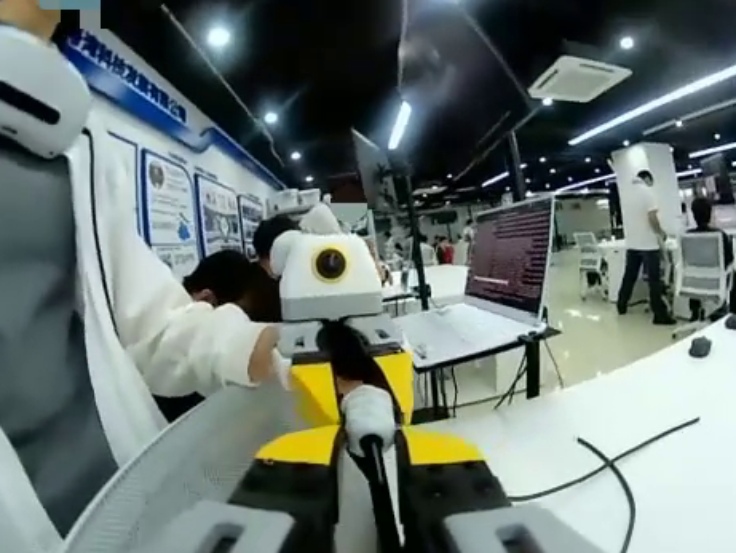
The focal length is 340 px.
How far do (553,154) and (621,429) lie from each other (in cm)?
569.0

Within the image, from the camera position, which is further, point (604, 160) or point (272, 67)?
point (604, 160)

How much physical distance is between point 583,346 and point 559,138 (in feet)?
11.996

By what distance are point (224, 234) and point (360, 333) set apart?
2.845m

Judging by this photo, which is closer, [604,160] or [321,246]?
[321,246]

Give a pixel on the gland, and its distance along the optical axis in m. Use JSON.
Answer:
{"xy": [371, 413], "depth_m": 0.117}

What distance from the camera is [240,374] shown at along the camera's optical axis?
0.976 ft

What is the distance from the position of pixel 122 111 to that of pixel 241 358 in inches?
80.24

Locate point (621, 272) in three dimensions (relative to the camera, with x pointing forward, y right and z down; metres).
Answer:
(3.308, 3.137, -0.062)

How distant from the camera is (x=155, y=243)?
1.726 m

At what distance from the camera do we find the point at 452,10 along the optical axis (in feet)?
1.345

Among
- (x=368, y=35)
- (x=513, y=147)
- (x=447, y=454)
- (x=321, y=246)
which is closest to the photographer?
(x=447, y=454)

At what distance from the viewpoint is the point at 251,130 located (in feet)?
10.765

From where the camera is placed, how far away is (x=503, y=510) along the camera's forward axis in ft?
0.188

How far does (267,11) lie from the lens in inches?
66.96

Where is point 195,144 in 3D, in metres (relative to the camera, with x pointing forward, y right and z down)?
(2.245, -1.351, -1.031)

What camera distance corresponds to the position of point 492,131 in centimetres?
55.4

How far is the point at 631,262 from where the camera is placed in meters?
2.912
